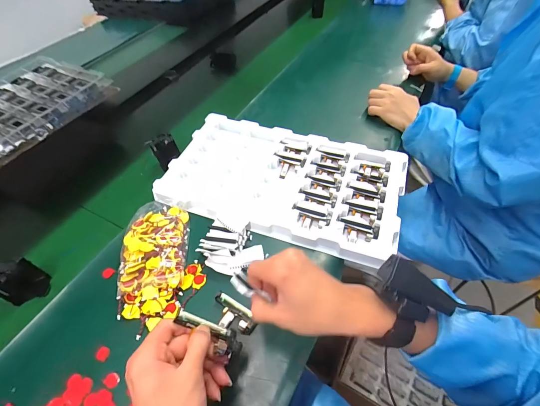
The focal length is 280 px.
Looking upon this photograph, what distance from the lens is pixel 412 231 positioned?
70.2 cm

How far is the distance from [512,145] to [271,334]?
454 mm

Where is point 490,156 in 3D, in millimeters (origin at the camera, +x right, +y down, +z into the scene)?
(352, -74, 449)

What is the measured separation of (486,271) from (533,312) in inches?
25.27

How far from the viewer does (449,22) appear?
830 millimetres

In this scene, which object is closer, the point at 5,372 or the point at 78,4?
the point at 5,372

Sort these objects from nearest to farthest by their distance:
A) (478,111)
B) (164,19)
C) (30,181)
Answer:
(478,111), (30,181), (164,19)

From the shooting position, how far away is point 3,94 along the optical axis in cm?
72.2

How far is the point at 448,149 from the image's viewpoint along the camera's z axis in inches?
21.31

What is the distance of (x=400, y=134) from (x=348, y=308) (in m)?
0.48

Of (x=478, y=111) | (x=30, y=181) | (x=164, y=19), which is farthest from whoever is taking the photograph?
(x=164, y=19)

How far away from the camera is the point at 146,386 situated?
23.8cm

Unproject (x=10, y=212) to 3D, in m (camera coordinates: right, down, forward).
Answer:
(-0.516, 0.019, 0.561)

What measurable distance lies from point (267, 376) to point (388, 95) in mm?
591

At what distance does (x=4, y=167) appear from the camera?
1.900 ft

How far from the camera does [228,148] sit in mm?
605

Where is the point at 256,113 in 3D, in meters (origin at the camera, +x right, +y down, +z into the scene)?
(-0.032, -0.218, 0.688)

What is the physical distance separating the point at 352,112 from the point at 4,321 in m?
0.75

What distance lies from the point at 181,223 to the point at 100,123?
1.343ft

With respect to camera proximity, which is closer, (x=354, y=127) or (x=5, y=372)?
(x=5, y=372)

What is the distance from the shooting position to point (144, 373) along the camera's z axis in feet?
0.79

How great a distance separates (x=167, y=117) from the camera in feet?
2.63

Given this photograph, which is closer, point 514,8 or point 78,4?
point 514,8
